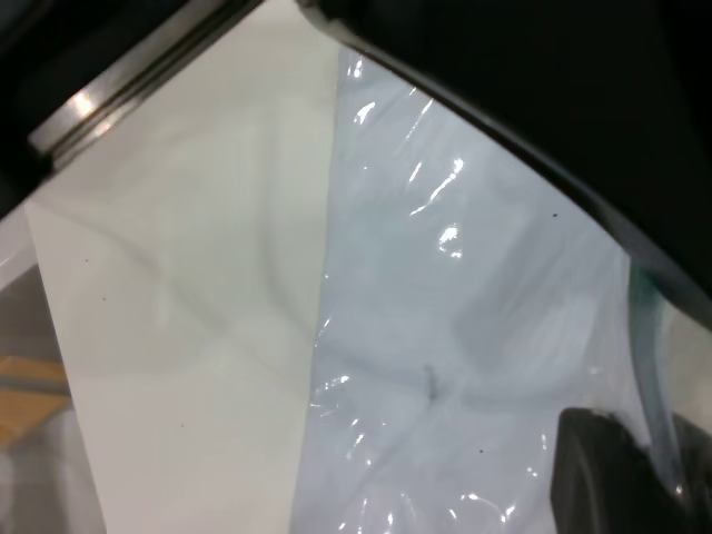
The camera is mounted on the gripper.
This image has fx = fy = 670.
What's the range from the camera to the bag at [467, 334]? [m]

0.27 meters

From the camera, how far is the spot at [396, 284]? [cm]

29 centimeters

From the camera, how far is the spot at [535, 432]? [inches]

10 inches

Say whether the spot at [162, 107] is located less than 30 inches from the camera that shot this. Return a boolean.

true

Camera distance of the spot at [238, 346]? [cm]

32 centimeters

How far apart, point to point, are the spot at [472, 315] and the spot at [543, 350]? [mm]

30 millimeters

